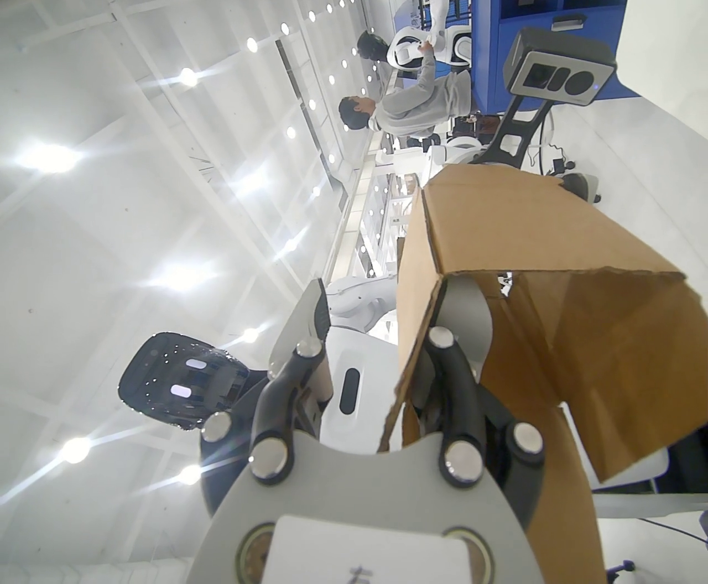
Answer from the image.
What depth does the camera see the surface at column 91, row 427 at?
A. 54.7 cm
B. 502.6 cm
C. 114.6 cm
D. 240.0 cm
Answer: D
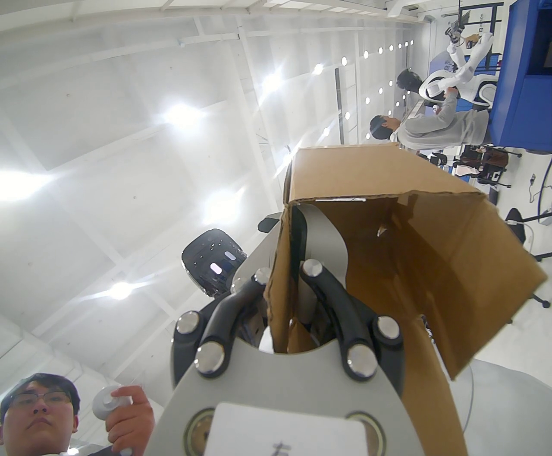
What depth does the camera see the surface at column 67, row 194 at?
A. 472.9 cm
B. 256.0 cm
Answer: B
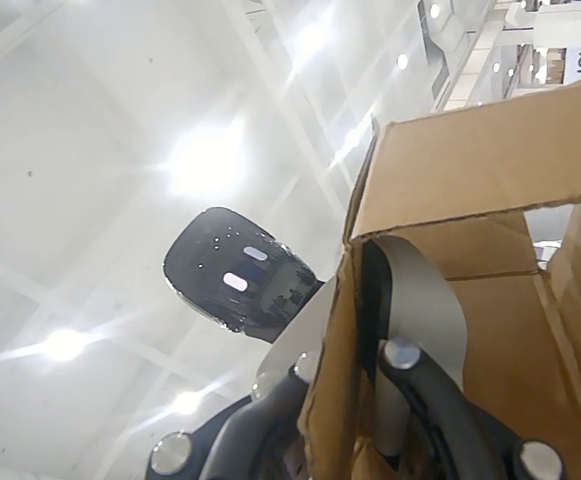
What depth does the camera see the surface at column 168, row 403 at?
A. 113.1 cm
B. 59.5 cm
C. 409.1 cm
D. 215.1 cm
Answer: C
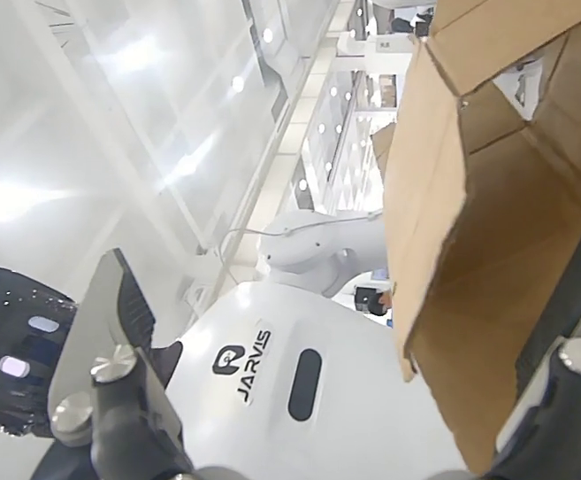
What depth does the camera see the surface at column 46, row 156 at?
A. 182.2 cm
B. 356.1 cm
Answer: B
